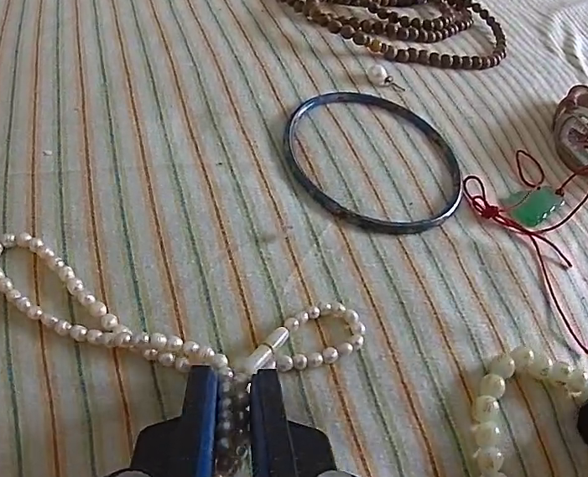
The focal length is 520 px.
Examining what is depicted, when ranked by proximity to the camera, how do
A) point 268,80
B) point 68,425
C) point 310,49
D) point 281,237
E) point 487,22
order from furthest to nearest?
point 487,22, point 310,49, point 268,80, point 281,237, point 68,425

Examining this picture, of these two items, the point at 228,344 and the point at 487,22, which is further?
the point at 487,22

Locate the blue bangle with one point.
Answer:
(374, 164)

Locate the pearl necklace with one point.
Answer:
(143, 340)

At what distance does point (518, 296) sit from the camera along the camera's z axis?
0.164 m

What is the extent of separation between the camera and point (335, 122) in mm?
198

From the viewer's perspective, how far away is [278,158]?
0.181 metres

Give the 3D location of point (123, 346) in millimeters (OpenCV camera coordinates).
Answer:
(-44, 28, 127)

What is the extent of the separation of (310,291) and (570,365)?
9.2 cm

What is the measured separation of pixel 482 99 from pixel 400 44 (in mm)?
50

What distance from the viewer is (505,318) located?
15.7 centimetres

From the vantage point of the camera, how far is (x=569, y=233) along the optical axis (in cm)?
19.0

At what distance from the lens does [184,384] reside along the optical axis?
0.411 ft

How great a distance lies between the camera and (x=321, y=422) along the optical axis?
0.126 metres

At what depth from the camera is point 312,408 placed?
0.419 ft

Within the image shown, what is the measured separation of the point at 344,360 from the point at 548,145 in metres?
0.163

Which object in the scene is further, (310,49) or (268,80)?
(310,49)

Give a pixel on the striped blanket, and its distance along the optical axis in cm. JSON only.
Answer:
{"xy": [75, 127], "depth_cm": 17.1}

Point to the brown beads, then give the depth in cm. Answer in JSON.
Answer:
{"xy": [387, 13], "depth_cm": 25.6}

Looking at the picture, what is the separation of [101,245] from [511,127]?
188mm

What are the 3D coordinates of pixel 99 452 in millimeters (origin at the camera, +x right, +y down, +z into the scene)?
(-45, 51, 110)
